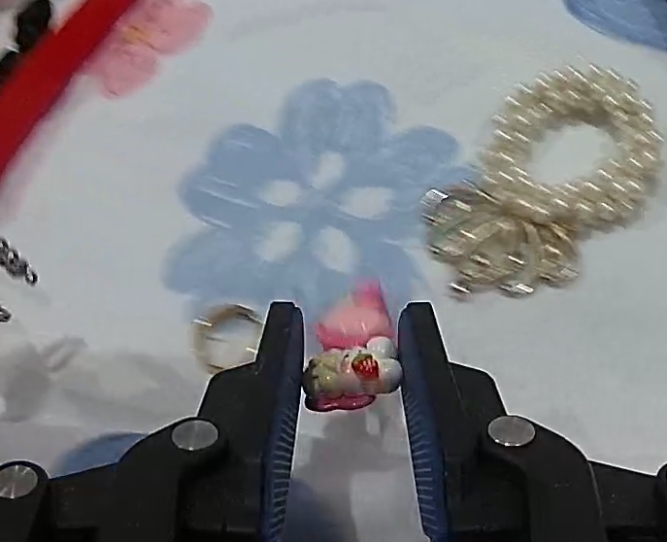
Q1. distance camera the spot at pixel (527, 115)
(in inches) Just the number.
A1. 7.3

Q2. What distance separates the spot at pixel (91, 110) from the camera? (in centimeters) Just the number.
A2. 27.5

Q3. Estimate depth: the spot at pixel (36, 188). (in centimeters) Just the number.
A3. 25.6

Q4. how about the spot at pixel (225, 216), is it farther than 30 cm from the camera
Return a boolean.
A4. False

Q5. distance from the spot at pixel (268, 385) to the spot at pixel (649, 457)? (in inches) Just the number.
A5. 3.9

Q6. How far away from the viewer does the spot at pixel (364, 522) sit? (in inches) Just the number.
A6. 5.2

